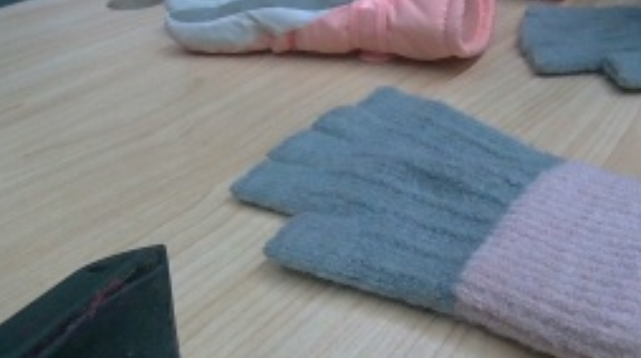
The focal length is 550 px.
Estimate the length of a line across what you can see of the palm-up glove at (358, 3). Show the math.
Actual size: about 19.8 cm
Edge pixels: (167, 3), (490, 3)
Size in pixels = 490 - 167 = 323 px
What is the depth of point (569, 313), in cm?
14.4
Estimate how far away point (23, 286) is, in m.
0.185
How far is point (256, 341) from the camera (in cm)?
16.2
